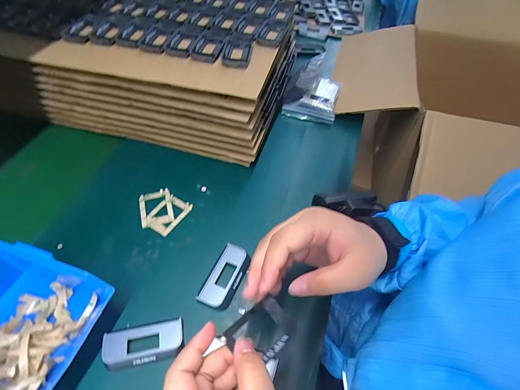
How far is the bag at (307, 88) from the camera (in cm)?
53.2
